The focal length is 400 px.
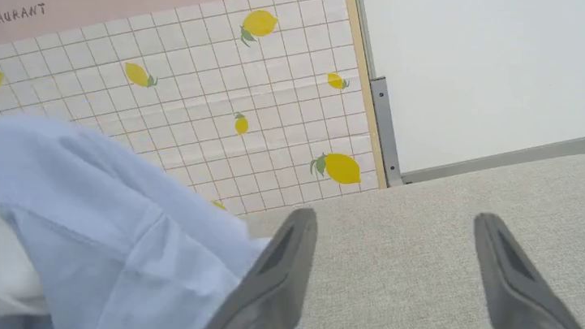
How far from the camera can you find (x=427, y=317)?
24.8cm

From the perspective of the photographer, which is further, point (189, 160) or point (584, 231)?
point (189, 160)

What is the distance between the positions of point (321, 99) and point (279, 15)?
0.593ft

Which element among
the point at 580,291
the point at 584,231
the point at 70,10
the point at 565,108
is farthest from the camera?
the point at 565,108

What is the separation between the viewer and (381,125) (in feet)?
3.360

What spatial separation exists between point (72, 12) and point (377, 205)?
738 mm

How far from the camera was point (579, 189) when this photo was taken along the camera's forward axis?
0.348 meters

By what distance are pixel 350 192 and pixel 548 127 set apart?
0.606 metres

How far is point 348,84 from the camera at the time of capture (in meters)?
0.843

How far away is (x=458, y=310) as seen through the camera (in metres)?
0.245

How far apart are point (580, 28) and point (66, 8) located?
114.2 centimetres

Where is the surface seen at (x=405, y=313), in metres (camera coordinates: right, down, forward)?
(0.076, 0.101, 0.257)

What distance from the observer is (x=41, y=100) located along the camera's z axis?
92.9cm

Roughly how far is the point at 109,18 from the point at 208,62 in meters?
0.192

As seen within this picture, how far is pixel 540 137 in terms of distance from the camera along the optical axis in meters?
1.017

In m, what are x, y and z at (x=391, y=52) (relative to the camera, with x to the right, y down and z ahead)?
(0.248, -0.280, 0.988)

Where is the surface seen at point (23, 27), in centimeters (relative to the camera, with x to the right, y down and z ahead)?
(-49.9, -25.7, 87.8)

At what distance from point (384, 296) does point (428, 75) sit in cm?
83.9

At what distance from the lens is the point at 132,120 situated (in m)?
0.926

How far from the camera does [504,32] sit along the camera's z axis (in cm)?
93.6

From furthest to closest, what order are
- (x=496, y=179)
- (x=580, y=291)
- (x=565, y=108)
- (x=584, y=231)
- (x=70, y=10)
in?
1. (x=565, y=108)
2. (x=70, y=10)
3. (x=496, y=179)
4. (x=584, y=231)
5. (x=580, y=291)

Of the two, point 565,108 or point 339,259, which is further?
point 565,108

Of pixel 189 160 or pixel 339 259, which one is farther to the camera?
pixel 189 160
